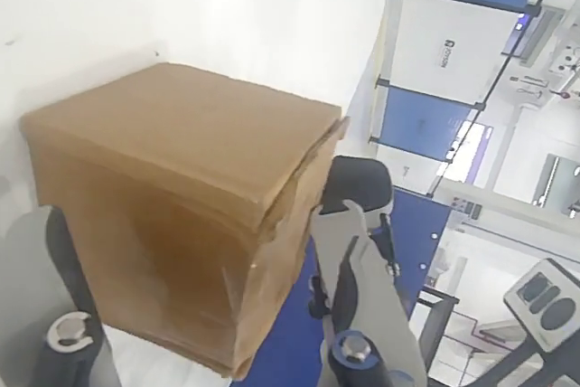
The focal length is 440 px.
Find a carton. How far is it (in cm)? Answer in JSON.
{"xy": [169, 140], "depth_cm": 12.5}
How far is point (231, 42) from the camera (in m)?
0.237
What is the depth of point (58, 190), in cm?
13.5
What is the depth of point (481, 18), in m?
3.200
